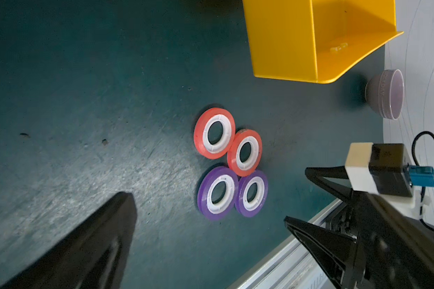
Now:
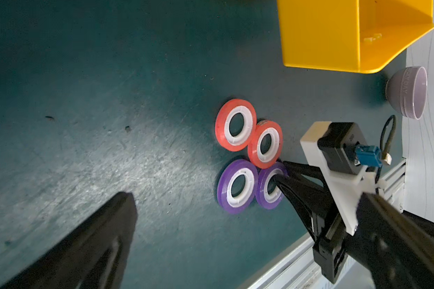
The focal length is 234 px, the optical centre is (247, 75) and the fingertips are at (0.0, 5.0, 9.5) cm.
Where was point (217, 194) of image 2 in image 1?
[197, 201]
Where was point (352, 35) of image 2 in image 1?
[309, 49]
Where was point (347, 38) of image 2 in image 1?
[305, 51]
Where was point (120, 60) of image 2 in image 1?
[96, 76]
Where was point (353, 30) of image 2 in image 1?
[310, 44]
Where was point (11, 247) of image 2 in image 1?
out of view
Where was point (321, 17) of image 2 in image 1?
[282, 32]
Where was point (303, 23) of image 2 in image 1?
[267, 37]
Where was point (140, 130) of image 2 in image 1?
[117, 143]
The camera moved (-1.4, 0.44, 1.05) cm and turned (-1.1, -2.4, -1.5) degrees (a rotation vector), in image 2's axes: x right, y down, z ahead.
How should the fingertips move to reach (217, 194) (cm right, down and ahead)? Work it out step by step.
Same point in image 1: (197, 201)
Lens distortion: small, but non-square pixels can throw off triangulation
Depth ~ 24.0 cm
Right of the camera ~ -3.1 cm
Down from the camera ~ 11.4 cm
From the fingertips = (right, down, depth) - fingertips = (-3.1, 11.4, 24.0) - (0.0, 5.0, 9.5) = (-3.1, 6.4, 14.5) cm
Between the fingers? no
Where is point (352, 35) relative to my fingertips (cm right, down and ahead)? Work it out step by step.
Same point in image 1: (309, 49)
Lens distortion: small
Without the rotation = (309, 49) rotated by (1.1, 2.4, 1.5) degrees = (320, 46)
Shift in x = 320 - 352 = -32 px
Pixels from centre = 320 - 247 = 73 px
Depth = (focal length * move right - pixels from centre * move ahead) / shift = (234 * (-1.4) - 73 * 1.05) / (-32) = (-327.6 - 76.65) / (-32) = -404.25 / (-32) = 12.6 cm
Right of the camera ~ 5.7 cm
Down from the camera ~ -2.0 cm
From the fingertips = (right, down, depth) - fingertips = (5.7, -2.0, 12.6) - (0.0, 5.0, 9.5) = (5.7, -7.0, 3.1) cm
Between the fingers? no
